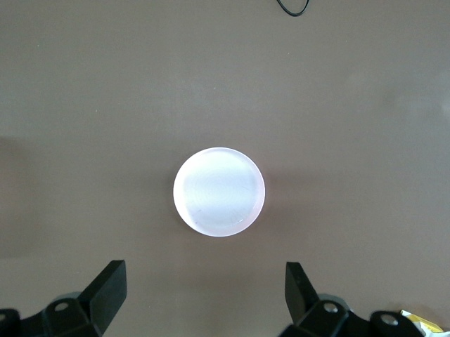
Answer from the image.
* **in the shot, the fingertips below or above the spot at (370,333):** above
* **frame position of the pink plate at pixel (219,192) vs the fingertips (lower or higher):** higher
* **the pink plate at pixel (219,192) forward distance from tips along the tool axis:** 0.393 meters
